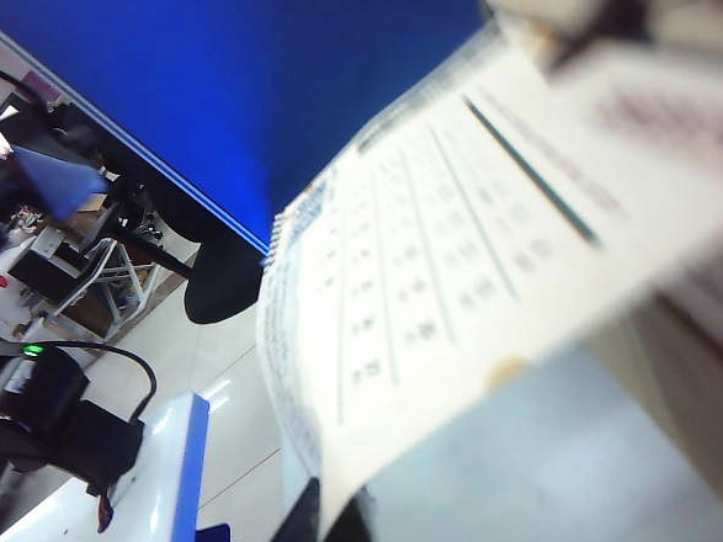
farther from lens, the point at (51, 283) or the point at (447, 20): point at (51, 283)
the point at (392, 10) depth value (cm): 43.3
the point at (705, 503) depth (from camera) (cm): 19.3
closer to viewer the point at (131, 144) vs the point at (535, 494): point at (535, 494)
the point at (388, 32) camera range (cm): 44.1
